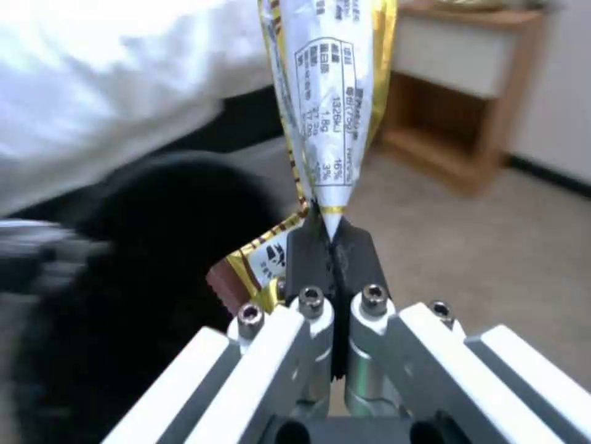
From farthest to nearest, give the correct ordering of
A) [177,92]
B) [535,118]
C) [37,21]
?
[535,118] → [177,92] → [37,21]

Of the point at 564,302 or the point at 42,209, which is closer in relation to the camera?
the point at 42,209

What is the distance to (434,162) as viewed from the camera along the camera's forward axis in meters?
1.125

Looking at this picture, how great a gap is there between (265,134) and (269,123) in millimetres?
28

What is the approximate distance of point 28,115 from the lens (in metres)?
0.517

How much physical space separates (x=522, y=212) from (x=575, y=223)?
0.493ft

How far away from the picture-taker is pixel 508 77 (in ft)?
3.276

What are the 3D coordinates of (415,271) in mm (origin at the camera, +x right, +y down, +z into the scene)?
(334, 104, 853)

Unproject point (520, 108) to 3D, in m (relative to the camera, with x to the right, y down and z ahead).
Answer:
(0.847, -0.324, 1.138)

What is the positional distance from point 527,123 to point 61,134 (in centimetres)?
144.2

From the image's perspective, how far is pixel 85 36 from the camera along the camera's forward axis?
547 millimetres

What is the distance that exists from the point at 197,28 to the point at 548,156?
1248 mm

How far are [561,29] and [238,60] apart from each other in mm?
1071

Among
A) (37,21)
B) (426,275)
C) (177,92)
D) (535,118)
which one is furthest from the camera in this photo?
(535,118)

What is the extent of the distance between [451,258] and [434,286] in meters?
0.121

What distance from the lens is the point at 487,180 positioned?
1169 millimetres

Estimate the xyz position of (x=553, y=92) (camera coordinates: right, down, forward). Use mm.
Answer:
(901, -345, 1059)

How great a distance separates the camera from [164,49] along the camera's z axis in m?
0.630

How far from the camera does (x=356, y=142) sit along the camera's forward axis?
0.430 feet

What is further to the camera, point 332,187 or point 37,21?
point 37,21

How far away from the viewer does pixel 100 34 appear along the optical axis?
0.559 m

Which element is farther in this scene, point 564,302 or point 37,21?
point 564,302

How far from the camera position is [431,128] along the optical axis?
131.4 centimetres
